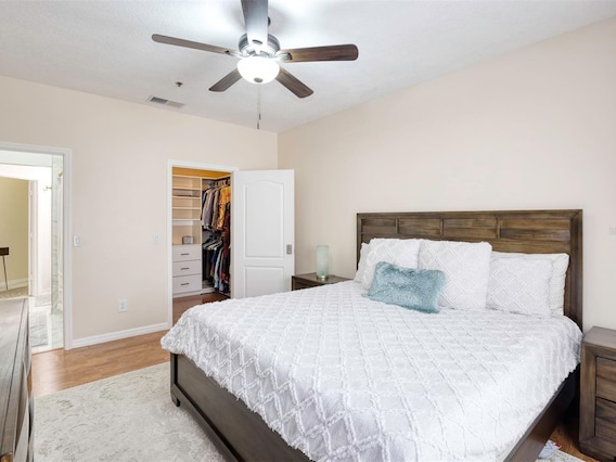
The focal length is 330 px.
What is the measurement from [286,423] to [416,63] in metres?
2.73

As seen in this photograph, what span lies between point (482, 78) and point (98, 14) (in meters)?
2.81

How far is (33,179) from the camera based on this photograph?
5177mm

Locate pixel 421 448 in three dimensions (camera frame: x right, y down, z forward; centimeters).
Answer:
(33, 63, 95)

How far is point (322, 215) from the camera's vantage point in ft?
13.7

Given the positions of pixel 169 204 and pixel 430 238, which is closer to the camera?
pixel 430 238

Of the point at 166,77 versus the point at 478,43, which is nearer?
the point at 478,43

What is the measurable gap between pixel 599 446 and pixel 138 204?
4215 mm

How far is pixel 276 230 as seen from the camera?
166 inches

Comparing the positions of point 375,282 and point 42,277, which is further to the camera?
point 42,277

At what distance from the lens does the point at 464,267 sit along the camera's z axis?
2.38 m

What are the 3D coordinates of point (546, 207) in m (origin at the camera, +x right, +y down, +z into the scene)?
(1.71, -0.17, 2.38)

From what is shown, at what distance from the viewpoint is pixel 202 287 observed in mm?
5862

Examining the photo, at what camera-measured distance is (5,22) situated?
6.83 ft

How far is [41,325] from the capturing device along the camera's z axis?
13.0ft

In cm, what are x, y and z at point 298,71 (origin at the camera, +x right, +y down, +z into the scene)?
(-8, -136, 278)

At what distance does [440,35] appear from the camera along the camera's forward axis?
89.9 inches

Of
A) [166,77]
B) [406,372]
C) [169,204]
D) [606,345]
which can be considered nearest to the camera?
[406,372]

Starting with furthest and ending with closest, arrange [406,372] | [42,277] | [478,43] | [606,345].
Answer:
[42,277]
[478,43]
[606,345]
[406,372]

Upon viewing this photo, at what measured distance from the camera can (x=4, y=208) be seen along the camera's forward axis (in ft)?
19.0

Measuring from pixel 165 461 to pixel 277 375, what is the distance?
38.6 inches

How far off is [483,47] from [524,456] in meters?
2.58

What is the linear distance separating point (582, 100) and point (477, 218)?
1010 mm
